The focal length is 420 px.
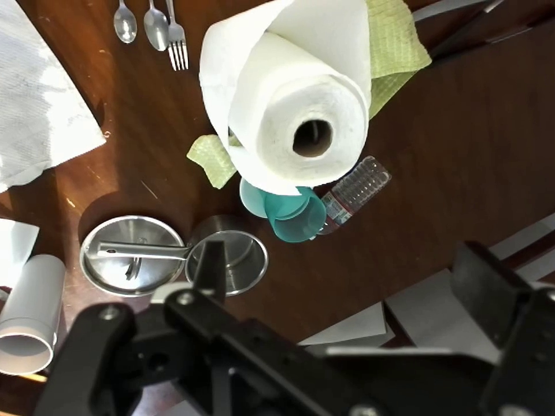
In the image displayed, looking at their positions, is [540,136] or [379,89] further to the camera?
[540,136]

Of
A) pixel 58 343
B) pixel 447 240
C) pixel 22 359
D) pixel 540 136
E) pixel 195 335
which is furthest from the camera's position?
pixel 447 240

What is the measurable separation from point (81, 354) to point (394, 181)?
0.833m

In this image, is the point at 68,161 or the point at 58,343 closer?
the point at 68,161

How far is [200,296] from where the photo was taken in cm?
11.6

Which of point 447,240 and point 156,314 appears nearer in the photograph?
point 156,314

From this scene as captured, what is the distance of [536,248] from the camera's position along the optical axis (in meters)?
1.245

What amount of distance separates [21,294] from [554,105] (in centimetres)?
104.5

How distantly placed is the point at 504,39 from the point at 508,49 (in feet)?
0.101

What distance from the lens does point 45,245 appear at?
0.732 m

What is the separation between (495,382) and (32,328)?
26.38 inches

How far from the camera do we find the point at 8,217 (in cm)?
68.7

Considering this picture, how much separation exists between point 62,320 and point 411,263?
0.776 meters

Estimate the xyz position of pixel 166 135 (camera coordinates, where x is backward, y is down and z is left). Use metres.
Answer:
(-0.687, -0.119, 0.182)

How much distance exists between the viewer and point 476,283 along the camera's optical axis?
0.145m

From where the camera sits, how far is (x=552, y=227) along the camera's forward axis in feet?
4.171

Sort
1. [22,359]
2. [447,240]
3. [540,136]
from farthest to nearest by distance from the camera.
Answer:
[447,240] > [540,136] > [22,359]

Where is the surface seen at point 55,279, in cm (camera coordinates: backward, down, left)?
(-71.7, 12.4, 38.2)

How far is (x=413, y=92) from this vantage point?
0.773 meters

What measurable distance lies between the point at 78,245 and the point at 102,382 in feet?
2.429

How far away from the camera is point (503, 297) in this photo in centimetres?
13.0

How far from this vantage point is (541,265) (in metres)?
1.273

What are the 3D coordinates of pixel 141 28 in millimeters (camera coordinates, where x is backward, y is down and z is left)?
(-596, -255, 193)
